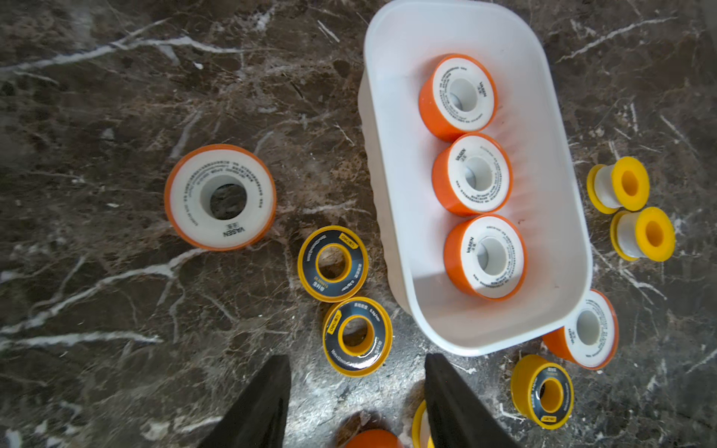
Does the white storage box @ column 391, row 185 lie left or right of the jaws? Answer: right
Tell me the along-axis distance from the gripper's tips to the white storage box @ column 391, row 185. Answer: approx. 3.8 in
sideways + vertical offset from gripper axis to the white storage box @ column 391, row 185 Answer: right by 0.9 in and up by 1.3 in
